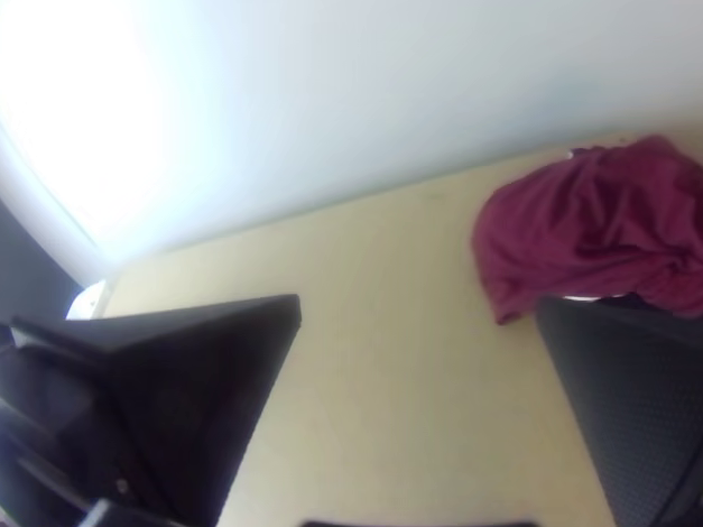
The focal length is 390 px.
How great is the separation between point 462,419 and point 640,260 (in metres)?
0.220

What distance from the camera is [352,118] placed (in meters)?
0.637

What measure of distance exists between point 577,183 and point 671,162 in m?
0.097

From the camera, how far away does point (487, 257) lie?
0.385 m

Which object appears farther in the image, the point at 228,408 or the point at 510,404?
the point at 510,404

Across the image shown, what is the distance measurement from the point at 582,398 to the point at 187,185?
924 mm

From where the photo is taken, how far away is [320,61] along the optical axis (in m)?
0.563

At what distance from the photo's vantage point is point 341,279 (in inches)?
20.88

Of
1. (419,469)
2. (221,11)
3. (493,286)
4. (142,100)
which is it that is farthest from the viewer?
(142,100)

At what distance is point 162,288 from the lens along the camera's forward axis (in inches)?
30.50

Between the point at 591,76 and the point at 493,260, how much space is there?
1.279 feet

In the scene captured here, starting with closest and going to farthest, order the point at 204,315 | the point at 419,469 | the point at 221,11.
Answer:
the point at 204,315
the point at 419,469
the point at 221,11

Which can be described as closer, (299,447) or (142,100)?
(299,447)

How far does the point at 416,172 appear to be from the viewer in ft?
2.301

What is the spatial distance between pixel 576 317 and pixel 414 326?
0.354 metres

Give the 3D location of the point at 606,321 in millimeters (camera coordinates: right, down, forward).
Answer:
(52, 14, 67)

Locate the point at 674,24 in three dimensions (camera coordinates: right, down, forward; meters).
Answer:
(0.502, -0.371, 0.357)

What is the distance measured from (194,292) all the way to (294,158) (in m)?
0.325

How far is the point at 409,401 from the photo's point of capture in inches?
14.79

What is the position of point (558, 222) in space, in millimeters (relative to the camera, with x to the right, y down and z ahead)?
(193, -35, 322)

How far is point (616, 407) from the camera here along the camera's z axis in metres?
0.064

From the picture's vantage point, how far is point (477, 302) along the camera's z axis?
1.330ft

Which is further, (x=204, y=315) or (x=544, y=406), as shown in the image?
(x=544, y=406)
